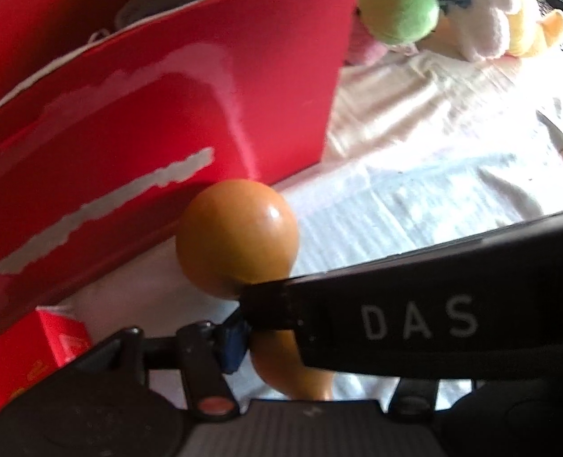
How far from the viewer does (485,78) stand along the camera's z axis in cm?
28.0

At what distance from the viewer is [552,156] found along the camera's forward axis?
0.25 m

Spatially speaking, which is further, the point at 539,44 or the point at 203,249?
the point at 539,44

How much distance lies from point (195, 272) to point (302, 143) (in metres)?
0.10

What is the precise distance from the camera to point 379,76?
0.27 meters

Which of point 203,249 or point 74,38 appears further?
point 74,38

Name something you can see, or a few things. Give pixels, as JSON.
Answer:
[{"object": "small red carton", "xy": [23, 369]}, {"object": "big red cardboard box", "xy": [149, 110]}]

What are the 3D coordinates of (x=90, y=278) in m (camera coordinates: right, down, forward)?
(-0.117, 0.030, 0.178)

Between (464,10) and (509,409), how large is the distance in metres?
0.34

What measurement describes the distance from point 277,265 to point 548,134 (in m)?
0.33

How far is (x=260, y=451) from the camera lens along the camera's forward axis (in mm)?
48

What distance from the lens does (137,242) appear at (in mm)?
179

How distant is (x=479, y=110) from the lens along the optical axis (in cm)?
25.9

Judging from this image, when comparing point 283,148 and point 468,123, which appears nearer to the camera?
point 283,148

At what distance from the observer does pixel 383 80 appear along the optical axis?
265mm

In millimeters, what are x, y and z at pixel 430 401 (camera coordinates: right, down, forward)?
(31, 38, 60)

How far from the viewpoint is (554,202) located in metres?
0.23

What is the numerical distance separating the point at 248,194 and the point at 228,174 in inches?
1.64
